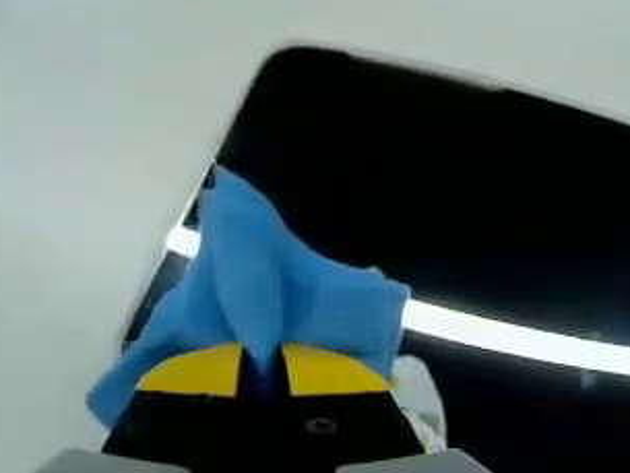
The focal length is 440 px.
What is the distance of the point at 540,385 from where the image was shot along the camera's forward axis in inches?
4.83

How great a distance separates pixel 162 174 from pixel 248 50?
2.84 inches

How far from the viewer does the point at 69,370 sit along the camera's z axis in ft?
0.488

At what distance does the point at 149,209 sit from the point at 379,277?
0.327 feet

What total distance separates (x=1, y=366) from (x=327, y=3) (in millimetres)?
232

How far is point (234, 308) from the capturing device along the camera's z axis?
0.120 m

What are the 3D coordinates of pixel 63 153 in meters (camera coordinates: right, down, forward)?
(-0.123, -0.037, 0.185)

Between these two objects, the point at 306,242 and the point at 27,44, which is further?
the point at 27,44

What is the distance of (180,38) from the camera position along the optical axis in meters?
0.200

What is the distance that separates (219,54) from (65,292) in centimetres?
13.1

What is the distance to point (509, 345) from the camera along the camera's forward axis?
0.423 feet

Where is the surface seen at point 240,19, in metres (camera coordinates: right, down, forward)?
(-0.035, -0.108, 0.197)

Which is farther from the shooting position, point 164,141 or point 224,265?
point 164,141

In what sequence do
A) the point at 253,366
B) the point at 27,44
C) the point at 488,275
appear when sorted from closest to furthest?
the point at 253,366, the point at 488,275, the point at 27,44

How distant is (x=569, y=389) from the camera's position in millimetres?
120

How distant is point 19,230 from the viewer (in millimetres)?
174

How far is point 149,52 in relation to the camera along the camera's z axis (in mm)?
199

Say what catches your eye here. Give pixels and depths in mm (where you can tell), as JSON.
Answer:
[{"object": "blue cleaning cloth", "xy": [267, 288], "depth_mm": 123}, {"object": "dark mirror", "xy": [529, 246]}]
